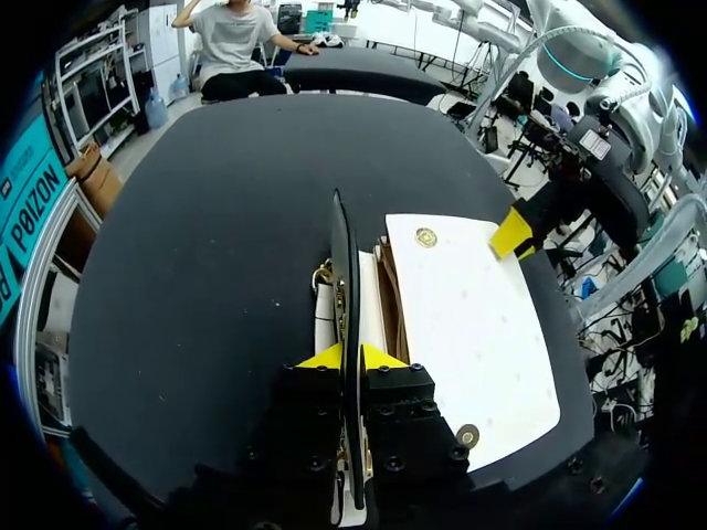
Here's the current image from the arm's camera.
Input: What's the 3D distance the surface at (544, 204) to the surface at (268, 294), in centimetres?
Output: 25.2 cm
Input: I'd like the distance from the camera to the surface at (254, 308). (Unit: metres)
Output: 0.185 m
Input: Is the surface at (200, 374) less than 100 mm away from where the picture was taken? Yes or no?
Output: no
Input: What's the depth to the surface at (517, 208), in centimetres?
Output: 16.2 cm
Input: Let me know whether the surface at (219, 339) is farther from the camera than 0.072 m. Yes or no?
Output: yes
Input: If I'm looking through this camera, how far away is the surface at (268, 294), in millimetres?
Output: 193 mm
